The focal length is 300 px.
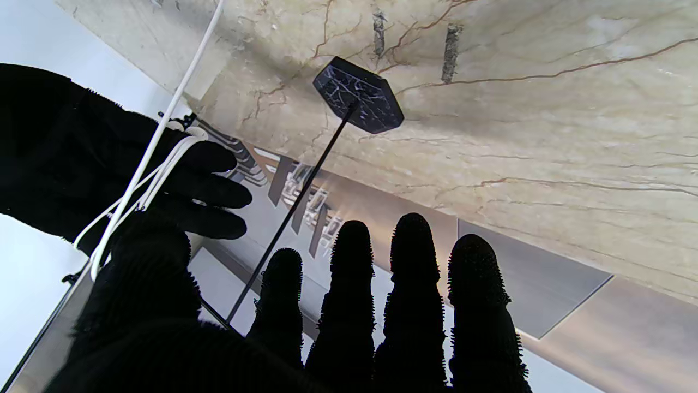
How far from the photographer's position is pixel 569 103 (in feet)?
0.60

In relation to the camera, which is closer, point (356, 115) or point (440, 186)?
point (356, 115)

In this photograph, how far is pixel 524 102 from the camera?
0.20m

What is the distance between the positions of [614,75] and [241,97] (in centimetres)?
49.4

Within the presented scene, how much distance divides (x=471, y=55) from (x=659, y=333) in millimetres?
437

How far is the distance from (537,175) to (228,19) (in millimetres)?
338

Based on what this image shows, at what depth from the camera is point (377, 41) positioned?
0.731 ft

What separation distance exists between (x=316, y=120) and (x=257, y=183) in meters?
0.45

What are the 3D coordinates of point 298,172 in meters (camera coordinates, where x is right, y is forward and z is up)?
(-0.106, 0.753, 0.086)

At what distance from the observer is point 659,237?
0.25 meters

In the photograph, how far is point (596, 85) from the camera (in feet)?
0.53

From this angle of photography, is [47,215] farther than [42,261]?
No

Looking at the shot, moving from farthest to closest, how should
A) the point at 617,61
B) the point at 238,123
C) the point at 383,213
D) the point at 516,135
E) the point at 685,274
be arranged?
the point at 238,123
the point at 383,213
the point at 685,274
the point at 516,135
the point at 617,61

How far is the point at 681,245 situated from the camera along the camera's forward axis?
24.3 cm

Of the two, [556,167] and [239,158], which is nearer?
[556,167]

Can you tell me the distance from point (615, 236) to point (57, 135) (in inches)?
17.80

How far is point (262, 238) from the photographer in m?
0.73

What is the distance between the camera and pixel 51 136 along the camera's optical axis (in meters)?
0.17

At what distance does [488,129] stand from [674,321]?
1.216 feet

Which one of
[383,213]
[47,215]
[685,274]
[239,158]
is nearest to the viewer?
[47,215]

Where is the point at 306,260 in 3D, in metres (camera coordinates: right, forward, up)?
(-0.071, 0.616, -0.109)

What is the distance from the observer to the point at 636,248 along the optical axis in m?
0.28

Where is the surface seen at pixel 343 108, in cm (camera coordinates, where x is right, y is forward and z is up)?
(0.3, 31.2, 10.2)
